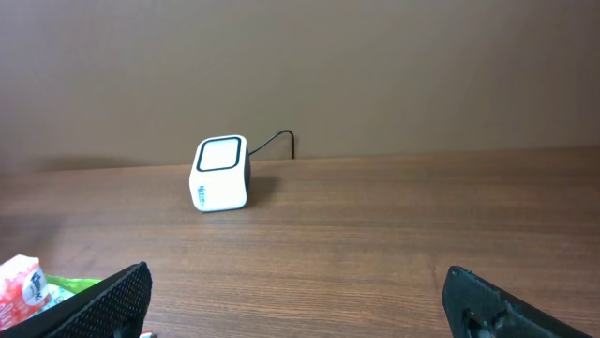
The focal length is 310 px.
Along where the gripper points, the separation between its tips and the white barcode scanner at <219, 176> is 35.8 cm.
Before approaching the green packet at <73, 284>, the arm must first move 25.0 cm to the left and 18.6 cm down.
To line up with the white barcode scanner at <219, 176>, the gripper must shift left.
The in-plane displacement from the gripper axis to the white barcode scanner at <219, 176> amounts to 12.4 cm to the left and 14.0 cm down.
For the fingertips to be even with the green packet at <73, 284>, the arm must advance 17.8 cm.
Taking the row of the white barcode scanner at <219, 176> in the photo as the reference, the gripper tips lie below it.
